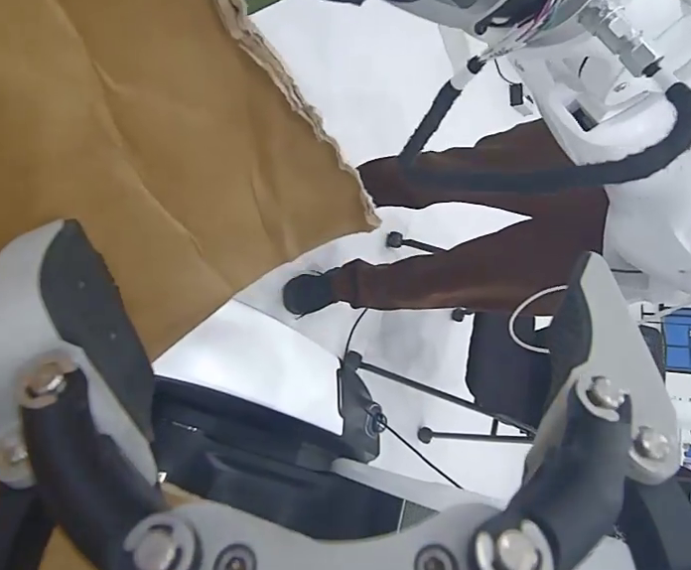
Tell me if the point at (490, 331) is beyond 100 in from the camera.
no
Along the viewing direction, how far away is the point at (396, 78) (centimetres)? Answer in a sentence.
The point at (396, 78) is at a depth of 173.2 cm.
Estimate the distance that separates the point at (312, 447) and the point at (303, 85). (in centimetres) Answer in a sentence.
A straight line from the point at (312, 447) to the point at (303, 85) would be 98.5 cm long.
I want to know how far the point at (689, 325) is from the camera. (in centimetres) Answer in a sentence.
From the viewpoint of this photo, the point at (689, 325) is 450.3 cm away.
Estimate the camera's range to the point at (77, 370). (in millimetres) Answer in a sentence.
Looking through the camera, the point at (77, 370) is about 82 mm away.
